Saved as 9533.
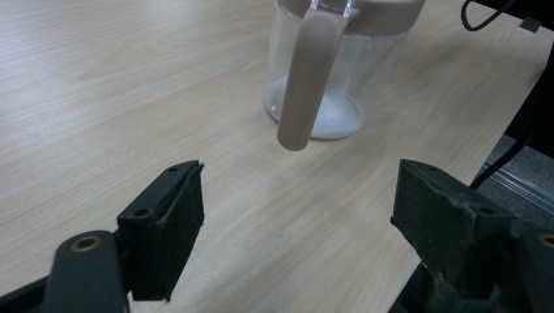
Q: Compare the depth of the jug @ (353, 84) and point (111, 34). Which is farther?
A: point (111, 34)
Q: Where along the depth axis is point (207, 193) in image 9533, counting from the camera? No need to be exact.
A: 0.16 meters
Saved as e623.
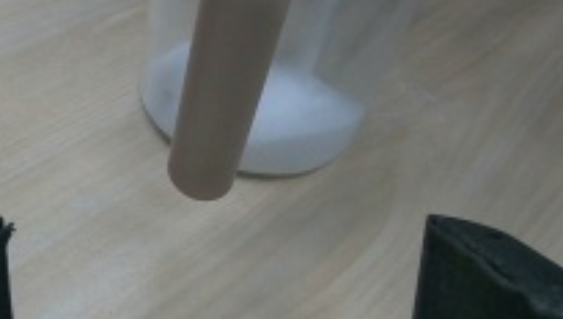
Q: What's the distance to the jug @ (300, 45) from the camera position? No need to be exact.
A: 0.17 meters
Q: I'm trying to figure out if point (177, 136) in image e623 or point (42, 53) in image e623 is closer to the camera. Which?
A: point (177, 136) in image e623
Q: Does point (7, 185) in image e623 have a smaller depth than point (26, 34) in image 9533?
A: yes
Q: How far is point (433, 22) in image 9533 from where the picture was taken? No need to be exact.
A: 0.36 meters
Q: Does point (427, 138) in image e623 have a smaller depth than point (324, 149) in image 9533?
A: no
